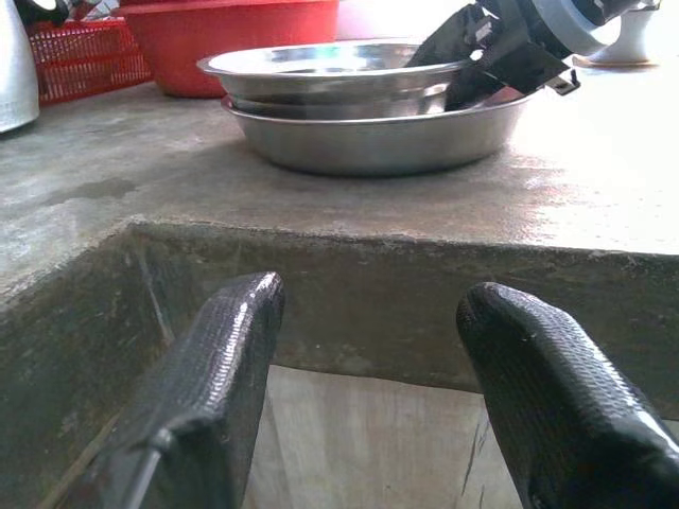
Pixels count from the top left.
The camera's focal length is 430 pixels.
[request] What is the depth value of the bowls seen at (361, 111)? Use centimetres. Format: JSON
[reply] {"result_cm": 21.2}
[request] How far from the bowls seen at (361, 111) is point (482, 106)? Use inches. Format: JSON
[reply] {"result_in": 2.8}
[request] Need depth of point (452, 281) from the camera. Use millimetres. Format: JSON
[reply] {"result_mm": 164}
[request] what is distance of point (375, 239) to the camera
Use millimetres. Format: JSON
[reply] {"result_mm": 165}
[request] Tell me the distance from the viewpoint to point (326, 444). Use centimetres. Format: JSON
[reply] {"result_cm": 28.0}
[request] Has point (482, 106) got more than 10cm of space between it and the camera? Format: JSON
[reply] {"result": true}
